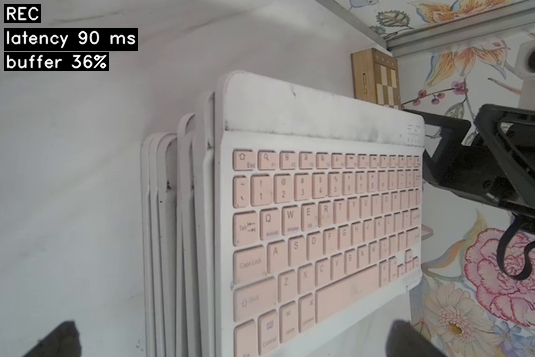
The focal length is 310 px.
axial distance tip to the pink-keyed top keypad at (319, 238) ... 8.8 centimeters
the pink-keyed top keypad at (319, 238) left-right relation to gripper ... Right
